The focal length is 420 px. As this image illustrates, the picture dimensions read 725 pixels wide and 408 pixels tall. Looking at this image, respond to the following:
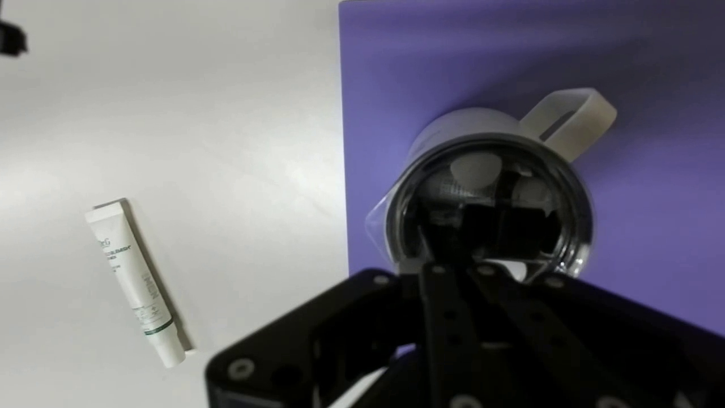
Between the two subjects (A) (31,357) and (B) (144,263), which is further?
(A) (31,357)

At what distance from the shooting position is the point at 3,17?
29.0cm

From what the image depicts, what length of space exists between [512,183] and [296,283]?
0.194 meters

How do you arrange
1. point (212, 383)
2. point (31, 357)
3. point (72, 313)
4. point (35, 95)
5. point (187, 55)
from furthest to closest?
point (31, 357) → point (72, 313) → point (35, 95) → point (187, 55) → point (212, 383)

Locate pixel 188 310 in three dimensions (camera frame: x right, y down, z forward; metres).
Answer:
(-0.147, 0.087, 0.346)

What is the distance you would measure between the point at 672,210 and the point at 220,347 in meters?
0.346

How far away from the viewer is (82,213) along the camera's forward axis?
13.11 inches

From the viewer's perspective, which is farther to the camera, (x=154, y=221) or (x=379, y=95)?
(x=154, y=221)

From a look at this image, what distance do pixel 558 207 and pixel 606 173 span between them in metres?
0.105

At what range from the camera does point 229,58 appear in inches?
10.64

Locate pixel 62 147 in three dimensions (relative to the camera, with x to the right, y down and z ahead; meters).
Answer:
(-0.230, -0.044, 0.316)

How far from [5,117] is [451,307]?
1.235ft

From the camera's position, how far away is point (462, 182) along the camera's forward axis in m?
0.178

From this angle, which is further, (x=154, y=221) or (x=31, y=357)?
(x=31, y=357)

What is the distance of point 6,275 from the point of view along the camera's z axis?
0.371m

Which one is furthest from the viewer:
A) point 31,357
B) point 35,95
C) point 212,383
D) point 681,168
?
point 31,357

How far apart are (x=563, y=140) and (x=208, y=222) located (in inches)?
9.84

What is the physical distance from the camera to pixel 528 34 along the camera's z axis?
23.4 cm

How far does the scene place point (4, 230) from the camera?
35.4cm

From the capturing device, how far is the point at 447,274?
12.6 cm

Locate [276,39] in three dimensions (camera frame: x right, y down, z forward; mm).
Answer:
(-55, -104, 261)

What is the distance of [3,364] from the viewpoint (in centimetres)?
41.3

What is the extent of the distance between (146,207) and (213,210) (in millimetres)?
56
